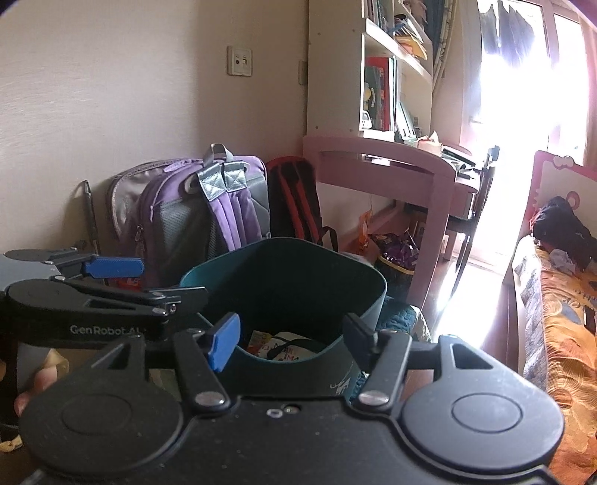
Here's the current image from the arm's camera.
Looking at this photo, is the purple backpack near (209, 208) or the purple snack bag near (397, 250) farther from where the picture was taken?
purple snack bag
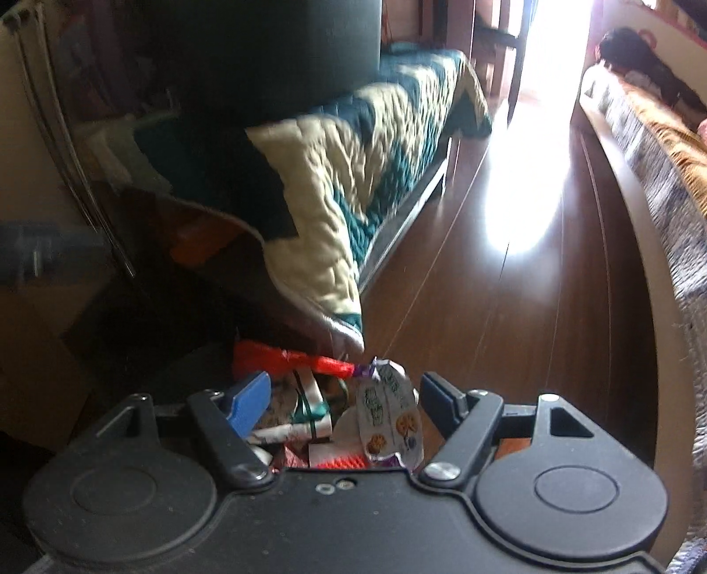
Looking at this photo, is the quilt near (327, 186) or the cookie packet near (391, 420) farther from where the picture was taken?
cookie packet
